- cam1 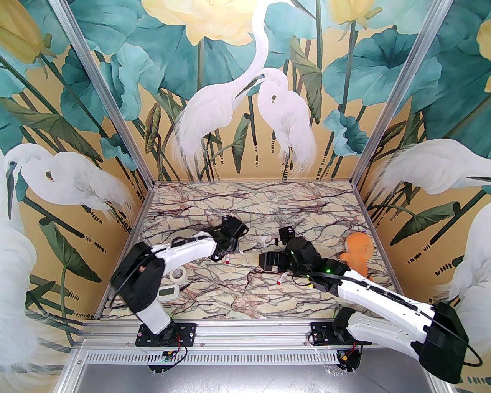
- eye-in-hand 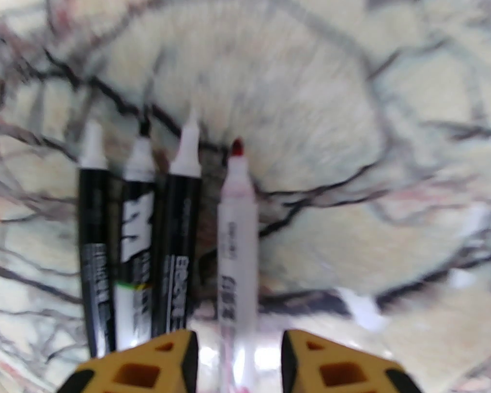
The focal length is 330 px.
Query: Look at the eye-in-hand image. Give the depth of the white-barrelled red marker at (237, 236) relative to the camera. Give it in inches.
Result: around 4.8in
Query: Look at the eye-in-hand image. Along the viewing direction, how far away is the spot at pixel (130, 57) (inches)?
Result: around 5.3in
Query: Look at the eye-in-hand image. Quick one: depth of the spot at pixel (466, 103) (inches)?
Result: around 5.1in
